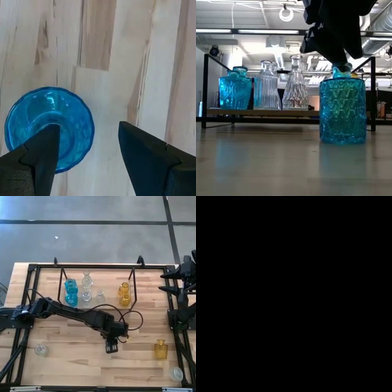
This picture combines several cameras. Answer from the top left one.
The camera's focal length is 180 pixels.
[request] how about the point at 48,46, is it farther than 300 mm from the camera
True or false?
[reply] False.
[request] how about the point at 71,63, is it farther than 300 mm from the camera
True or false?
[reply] False.
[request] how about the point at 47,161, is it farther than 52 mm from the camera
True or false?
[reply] True.
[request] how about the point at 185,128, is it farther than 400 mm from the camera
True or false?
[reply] False.
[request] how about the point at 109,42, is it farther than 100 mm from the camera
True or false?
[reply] True.
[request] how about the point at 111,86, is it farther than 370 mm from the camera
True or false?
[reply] False.
